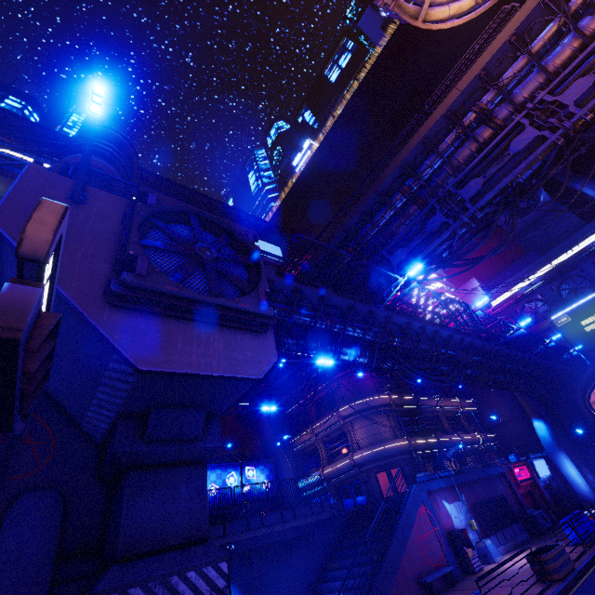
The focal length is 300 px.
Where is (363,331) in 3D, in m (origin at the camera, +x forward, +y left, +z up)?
(16.25, -3.58, -1.85)

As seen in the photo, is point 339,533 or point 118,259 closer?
point 118,259

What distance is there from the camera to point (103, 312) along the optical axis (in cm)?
692

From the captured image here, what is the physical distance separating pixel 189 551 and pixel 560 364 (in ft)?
141

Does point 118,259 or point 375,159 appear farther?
point 375,159

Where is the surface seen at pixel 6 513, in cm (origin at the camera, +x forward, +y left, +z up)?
(742, 727, -539)

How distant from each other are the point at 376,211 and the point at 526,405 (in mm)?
34522

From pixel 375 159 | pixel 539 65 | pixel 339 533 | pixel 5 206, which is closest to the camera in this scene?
pixel 5 206

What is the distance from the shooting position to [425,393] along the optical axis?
38906mm

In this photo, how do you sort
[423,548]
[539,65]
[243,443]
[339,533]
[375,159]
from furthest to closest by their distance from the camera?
[375,159], [243,443], [339,533], [423,548], [539,65]

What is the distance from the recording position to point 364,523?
65.5ft

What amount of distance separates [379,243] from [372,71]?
65.7m

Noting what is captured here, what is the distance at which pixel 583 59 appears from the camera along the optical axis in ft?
41.2

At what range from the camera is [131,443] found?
7.94 meters

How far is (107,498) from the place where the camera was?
8.74m

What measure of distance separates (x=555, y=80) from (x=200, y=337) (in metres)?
18.3

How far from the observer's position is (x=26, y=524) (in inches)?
280

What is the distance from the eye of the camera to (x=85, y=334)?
7.05m

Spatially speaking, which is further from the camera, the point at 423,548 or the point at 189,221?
the point at 423,548

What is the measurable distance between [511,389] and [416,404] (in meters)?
9.68

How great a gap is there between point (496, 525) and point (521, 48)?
95.1 ft

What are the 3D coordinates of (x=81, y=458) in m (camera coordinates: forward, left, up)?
(8.98, 6.52, -4.87)

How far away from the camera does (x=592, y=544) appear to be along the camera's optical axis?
15.4 m
